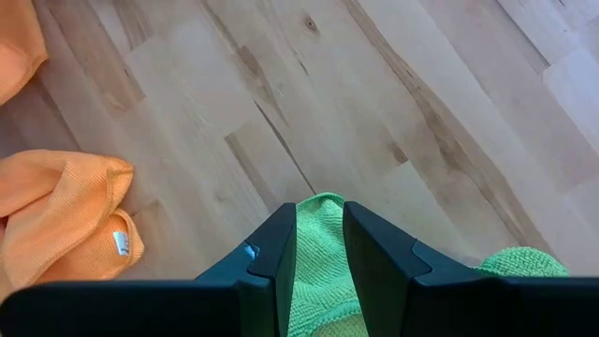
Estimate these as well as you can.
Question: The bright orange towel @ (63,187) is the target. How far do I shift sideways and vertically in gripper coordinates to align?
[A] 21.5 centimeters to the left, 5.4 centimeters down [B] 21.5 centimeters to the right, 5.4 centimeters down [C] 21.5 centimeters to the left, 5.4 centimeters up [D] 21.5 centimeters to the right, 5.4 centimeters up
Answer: [A]

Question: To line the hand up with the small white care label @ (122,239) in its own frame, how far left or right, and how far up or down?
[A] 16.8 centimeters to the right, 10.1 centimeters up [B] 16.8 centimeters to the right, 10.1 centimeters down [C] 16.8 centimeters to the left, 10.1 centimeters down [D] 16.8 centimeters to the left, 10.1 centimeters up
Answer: [C]

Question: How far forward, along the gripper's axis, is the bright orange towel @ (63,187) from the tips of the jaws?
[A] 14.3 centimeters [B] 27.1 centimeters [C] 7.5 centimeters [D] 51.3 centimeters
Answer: [A]

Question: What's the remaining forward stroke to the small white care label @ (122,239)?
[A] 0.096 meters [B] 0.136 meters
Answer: [B]

